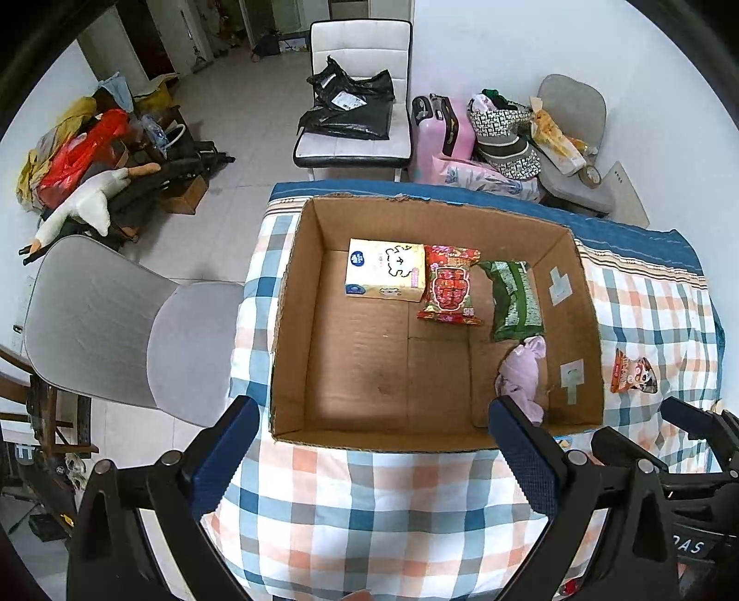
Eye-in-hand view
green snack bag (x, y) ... (514, 301)
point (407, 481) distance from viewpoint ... 11.1 in.
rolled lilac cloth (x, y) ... (522, 375)
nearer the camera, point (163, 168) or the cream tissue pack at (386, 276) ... The cream tissue pack at (386, 276).
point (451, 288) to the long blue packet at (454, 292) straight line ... Not in the image.
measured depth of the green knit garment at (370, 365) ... Green knit garment not found.
